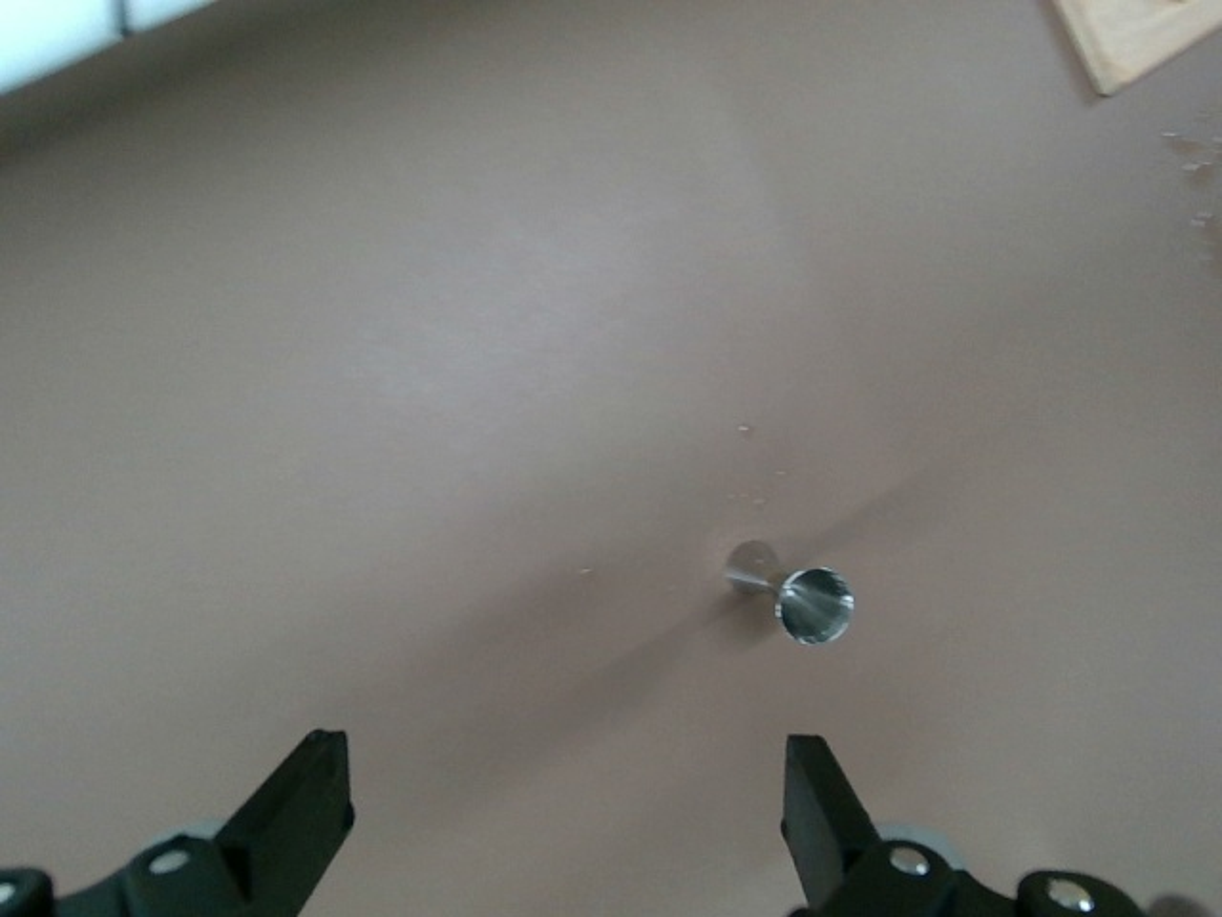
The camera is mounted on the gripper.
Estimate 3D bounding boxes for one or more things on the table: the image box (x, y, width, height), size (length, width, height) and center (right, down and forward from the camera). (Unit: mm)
- silver metal knob: [724, 541, 129, 105], [48, 46, 100], [120, 89, 505] mm

